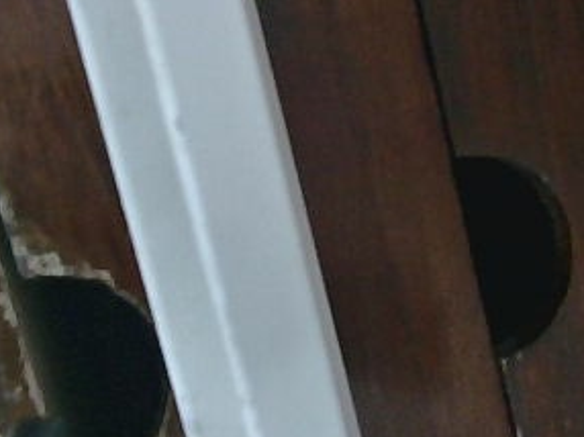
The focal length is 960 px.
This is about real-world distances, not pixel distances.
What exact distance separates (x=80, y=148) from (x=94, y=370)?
0.039 metres

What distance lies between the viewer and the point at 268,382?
13.5 cm

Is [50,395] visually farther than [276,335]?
Yes

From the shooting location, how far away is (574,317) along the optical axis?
18.4 centimetres

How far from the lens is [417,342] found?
177 mm

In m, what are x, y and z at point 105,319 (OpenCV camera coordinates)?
(-0.032, 0.017, 0.165)

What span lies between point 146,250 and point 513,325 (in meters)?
0.071

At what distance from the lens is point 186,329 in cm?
16.0

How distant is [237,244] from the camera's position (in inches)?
5.13

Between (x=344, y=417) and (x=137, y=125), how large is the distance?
5.6cm

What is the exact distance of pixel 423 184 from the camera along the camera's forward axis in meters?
0.174

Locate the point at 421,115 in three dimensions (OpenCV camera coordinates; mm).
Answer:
(23, -19, 172)

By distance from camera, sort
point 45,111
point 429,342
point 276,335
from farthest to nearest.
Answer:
point 429,342
point 45,111
point 276,335

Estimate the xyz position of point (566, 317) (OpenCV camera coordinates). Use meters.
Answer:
(0.052, 0.019, 0.183)

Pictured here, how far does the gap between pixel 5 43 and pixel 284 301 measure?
0.211 feet

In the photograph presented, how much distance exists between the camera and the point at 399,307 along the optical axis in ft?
0.576

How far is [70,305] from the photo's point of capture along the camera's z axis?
0.163 m

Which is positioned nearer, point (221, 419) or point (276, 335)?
point (276, 335)

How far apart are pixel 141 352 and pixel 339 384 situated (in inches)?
1.68

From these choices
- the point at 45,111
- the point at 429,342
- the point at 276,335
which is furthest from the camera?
the point at 429,342

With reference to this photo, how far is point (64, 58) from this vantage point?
15.6cm

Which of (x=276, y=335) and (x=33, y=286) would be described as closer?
(x=276, y=335)

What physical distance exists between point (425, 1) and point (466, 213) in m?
0.039
